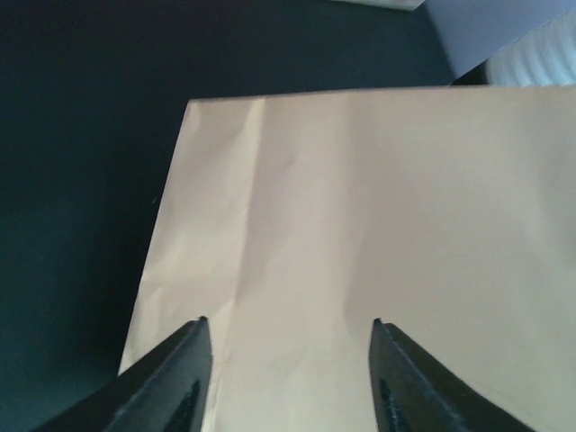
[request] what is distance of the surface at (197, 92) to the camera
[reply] About 319mm
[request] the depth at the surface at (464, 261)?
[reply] About 166mm
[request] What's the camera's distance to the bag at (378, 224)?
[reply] About 181mm
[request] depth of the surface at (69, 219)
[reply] About 244mm
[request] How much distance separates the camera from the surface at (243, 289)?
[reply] About 185mm
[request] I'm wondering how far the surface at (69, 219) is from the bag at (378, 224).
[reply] About 208mm
